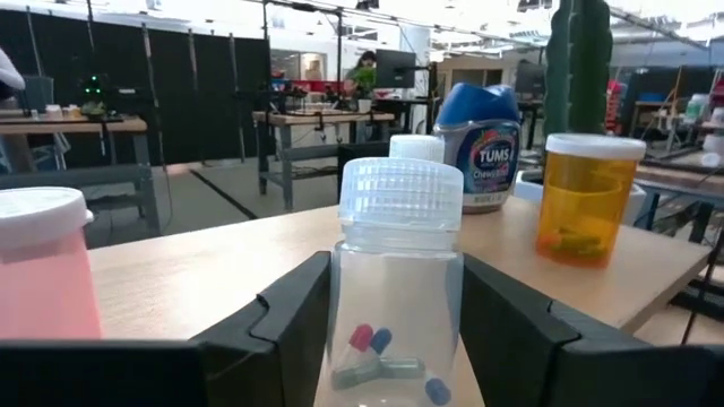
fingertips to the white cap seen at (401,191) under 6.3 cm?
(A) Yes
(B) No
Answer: A
